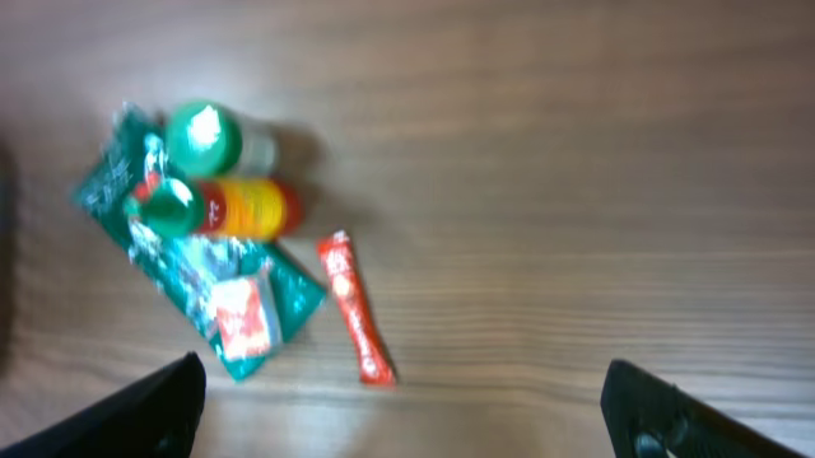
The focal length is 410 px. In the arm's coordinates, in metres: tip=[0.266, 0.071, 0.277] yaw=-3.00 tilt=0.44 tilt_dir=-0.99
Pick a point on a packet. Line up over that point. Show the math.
Packet: at (377, 374)
Spot straight below the gripper: (468, 254)
Offset right in the image: about -0.086 m
Offset up in the image: about -0.120 m
Image right, in the arm's axes = (cos(yaw), sin(yaw)) = (cos(-3.00), sin(-3.00)) = (-0.990, -0.141)
Image up, in the arm's axes = (-sin(yaw), cos(yaw)) = (0.141, -0.990)
Move = offset right * image right + offset up * image up = -0.086 * (-0.990, -0.141) + (-0.120) * (0.141, -0.990) = (0.068, 0.131) m
New position = tip + move = (0.266, 0.071) + (0.068, 0.131) = (0.334, 0.202) m
Distance to move = sqrt(0.068^2 + 0.131^2) = 0.148 m
Lined up before the move (within 0.02 m)? 0.148 >= 0.02, so no
